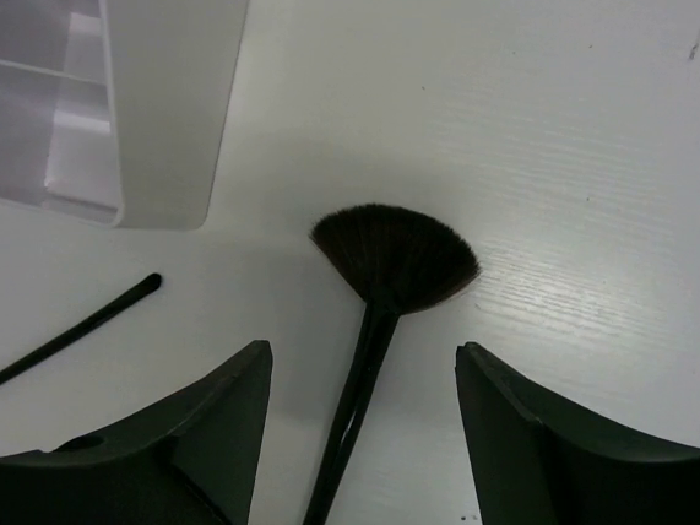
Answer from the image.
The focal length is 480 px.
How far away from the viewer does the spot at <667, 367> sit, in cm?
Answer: ~22.2 centimeters.
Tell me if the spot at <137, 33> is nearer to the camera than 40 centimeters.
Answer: Yes.
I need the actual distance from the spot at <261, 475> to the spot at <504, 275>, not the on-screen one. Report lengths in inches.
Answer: ~6.4 inches.
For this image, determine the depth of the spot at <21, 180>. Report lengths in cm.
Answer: ~24.8 centimeters.
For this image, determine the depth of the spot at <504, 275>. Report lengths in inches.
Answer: ~9.2 inches.
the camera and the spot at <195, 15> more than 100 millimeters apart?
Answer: Yes.
